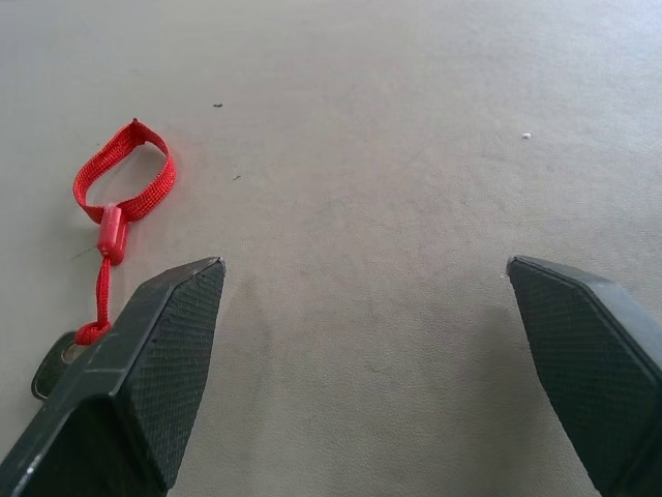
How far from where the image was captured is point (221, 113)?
163mm

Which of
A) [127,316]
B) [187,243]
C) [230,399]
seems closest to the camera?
[127,316]

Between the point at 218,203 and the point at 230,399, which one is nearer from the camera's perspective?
the point at 230,399

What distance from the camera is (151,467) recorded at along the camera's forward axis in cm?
6.2

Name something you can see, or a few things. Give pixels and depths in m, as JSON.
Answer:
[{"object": "red keychain", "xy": [120, 202], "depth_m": 0.139}]

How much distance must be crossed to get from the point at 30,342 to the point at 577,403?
13.1 centimetres

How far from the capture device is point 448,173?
13.2cm

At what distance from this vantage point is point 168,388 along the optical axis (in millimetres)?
67

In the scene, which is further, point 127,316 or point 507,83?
point 507,83

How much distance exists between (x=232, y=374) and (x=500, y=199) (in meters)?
0.092

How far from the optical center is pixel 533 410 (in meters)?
0.087

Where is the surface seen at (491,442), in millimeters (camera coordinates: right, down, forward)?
(34, 41, 85)

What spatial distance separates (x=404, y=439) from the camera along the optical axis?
0.088 meters

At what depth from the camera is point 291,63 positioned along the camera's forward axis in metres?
0.179

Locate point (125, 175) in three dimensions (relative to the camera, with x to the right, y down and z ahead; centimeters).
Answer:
(-7.4, -2.7, 14.7)

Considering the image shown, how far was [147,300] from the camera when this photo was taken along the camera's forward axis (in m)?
0.071

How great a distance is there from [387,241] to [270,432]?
0.060 meters

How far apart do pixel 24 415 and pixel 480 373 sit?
4.33 inches
